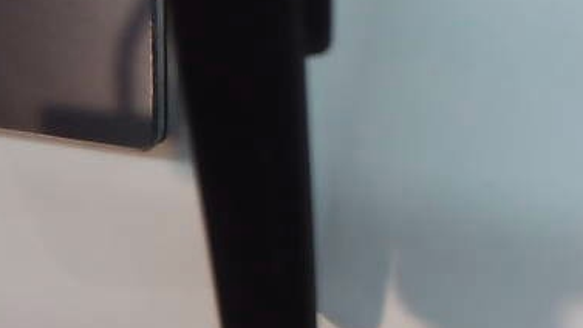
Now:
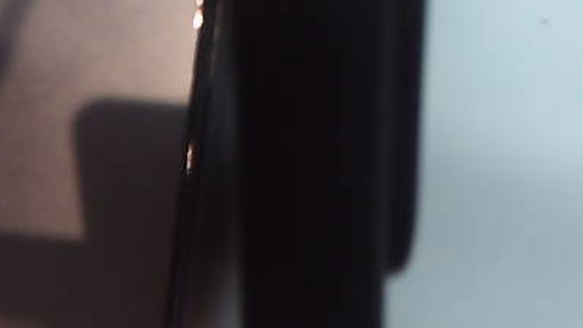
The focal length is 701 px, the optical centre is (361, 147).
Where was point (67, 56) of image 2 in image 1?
out of view
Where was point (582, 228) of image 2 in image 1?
out of view
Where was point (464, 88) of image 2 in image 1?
out of view
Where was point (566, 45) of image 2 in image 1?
out of view
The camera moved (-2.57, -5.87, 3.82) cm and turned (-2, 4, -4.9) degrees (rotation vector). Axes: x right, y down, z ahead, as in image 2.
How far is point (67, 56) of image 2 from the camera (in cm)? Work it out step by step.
Match in image 1: out of view, so can't triangulate
Depth by eye ≈ 11.2 cm
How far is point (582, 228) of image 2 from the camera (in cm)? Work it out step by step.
Match in image 1: out of view, so can't triangulate
Depth by eye ≈ 13.0 cm
